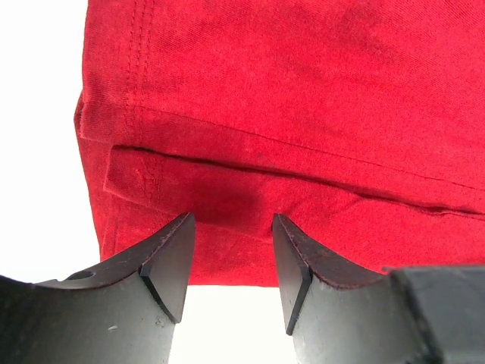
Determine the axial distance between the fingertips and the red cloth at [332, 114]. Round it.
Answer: It's 4cm.
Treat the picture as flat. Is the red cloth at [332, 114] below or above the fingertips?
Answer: The red cloth at [332, 114] appears above the fingertips in the picture.
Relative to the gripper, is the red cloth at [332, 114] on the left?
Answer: No.
